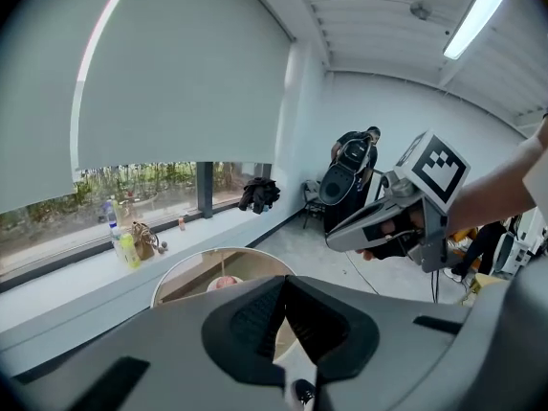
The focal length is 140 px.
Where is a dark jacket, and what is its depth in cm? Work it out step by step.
Position in the image: (262, 192)
Edges: (244, 190), (275, 201)
Apparent span = √((275 - 244)² + (201 - 190)²) = 33 px
Physical span ≈ 40.0 cm
Distance from the camera = focal length · physical span / apparent span = 140 · 40.0 / 33 = 169.7 cm
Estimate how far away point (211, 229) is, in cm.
110.4
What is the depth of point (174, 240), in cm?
86.0
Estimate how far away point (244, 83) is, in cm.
106.9
